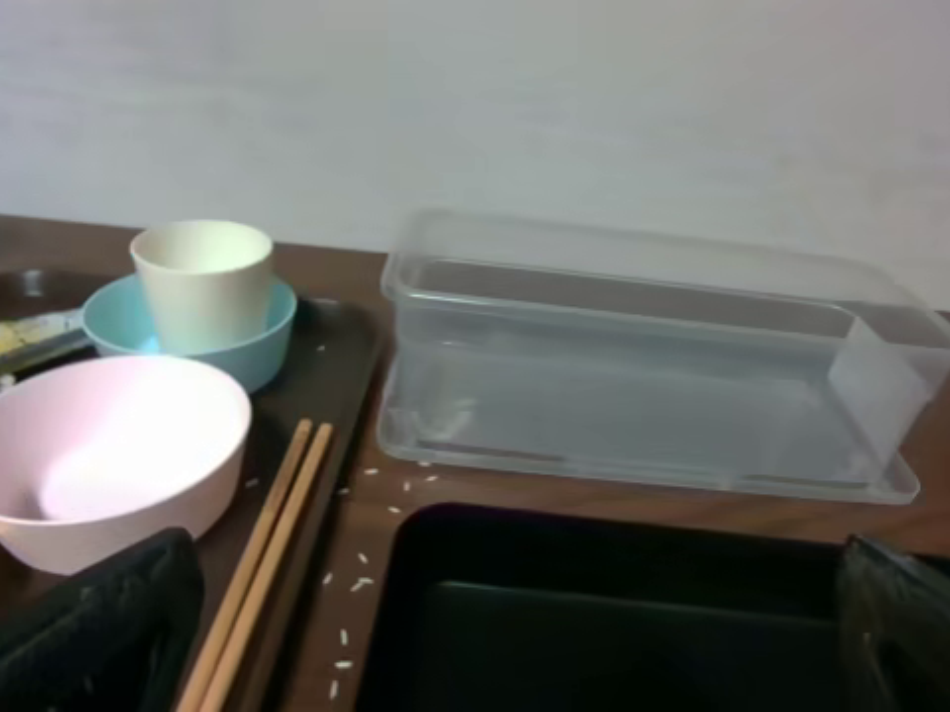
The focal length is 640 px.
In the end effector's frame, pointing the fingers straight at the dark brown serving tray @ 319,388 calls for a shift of 12.1 cm left and 11.8 cm down.
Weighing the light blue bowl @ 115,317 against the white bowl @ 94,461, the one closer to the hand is the white bowl.
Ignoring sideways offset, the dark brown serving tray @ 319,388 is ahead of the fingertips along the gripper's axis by 28.7 cm.
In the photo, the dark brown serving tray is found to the left of the gripper.
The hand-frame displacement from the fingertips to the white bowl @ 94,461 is 20.6 cm left, 10.9 cm down and 19.1 cm forward.
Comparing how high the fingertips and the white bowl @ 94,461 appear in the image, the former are lower.
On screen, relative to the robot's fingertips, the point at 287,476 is higher.
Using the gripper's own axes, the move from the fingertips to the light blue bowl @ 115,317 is 23.7 cm left, 6.8 cm down and 28.3 cm forward.
